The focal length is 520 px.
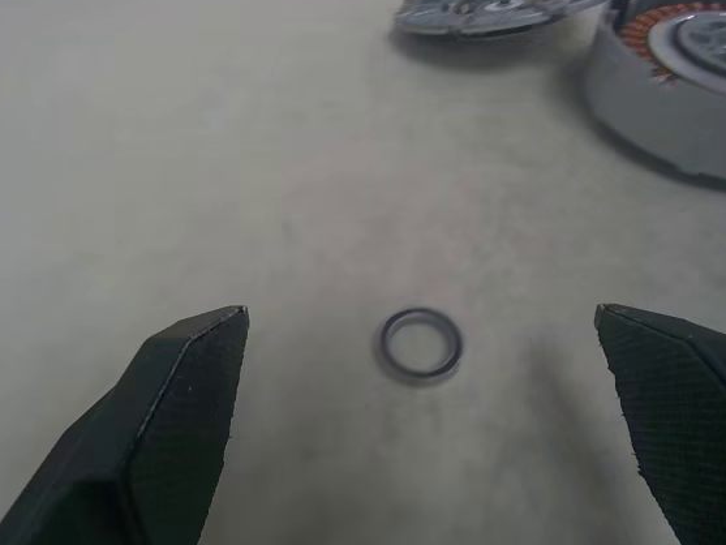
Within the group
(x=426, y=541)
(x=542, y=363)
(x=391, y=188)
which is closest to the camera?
(x=426, y=541)

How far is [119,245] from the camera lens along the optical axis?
0.140 m

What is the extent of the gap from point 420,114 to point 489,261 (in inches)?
2.54

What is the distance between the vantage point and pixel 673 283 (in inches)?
5.02

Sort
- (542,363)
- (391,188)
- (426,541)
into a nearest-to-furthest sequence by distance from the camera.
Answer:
(426,541) → (542,363) → (391,188)

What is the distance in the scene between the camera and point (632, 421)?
8.6cm

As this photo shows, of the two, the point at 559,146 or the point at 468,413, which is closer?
the point at 468,413

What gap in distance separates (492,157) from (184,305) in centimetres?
10.1

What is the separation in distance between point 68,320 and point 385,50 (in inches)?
5.84

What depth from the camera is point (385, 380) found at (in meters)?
0.116

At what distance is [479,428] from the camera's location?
10.8 cm

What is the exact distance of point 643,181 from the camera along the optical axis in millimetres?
153

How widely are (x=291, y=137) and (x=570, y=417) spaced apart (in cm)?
11.7

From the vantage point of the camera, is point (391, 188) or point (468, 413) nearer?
point (468, 413)

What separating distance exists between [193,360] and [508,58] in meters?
0.176

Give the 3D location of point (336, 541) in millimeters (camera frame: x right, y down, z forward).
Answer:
(-5, 50, 94)

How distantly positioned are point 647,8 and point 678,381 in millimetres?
159

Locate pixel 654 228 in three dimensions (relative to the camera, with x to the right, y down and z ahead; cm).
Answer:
(8.0, -1.2, 14.0)

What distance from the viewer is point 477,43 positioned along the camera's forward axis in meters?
0.206

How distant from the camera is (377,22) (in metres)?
0.216

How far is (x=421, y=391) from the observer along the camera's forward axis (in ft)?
0.374

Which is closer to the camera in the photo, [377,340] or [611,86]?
[377,340]

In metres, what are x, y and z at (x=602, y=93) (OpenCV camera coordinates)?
(0.075, -0.056, 0.161)
